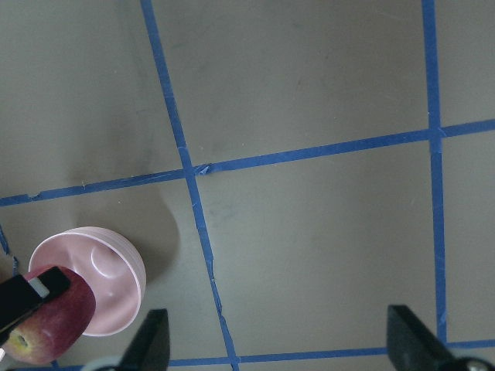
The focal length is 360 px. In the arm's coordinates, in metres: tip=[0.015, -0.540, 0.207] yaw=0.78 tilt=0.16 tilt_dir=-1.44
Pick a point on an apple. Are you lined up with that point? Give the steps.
Apple: at (49, 332)
Where the gripper would land: (282, 196)
Gap right in the picture ≈ -0.176 m
Gap up in the picture ≈ -0.076 m
Picture right, in the arm's axes = (cos(yaw), sin(yaw)) = (cos(0.78), sin(0.78)) = (0.711, 0.703)
Picture up, in the arm's axes = (-sin(yaw), cos(yaw)) = (-0.703, 0.711)
Move = gap right × picture right + gap up × picture up = -0.176 × (0.711, 0.703) + (-0.076) × (-0.703, 0.711) = (-0.072, -0.178) m
Target = tip + move = (0.015, -0.540) + (-0.072, -0.178) = (-0.057, -0.718) m
Length of the move = √((-0.072)² + (-0.178)²) = 0.192 m
Lined up (within 0.02 m)? 0.192 ≥ 0.02, so no
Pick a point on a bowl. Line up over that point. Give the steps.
Bowl: at (97, 253)
Where the gripper would land: (282, 196)
Gap right in the picture ≈ -0.211 m
Gap up in the picture ≈ -0.071 m
Picture right, in the arm's axes = (cos(yaw), sin(yaw)) = (cos(0.78), sin(0.78)) = (0.711, 0.703)
Picture up, in the arm's axes = (-sin(yaw), cos(yaw)) = (-0.703, 0.711)
Move = gap right × picture right + gap up × picture up = -0.211 × (0.711, 0.703) + (-0.071) × (-0.703, 0.711) = (-0.100, -0.199) m
Target = tip + move = (0.015, -0.540) + (-0.100, -0.199) = (-0.085, -0.739) m
Length of the move = √((-0.100)² + (-0.199)²) = 0.223 m
Lined up before the move (within 0.02 m)? 0.223 ≥ 0.02, so no
